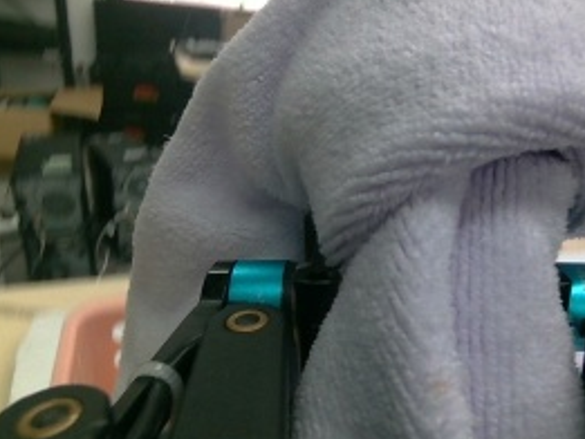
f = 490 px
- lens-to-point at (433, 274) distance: 0.06 m
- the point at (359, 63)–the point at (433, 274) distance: 0.03 m
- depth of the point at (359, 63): 0.07 m
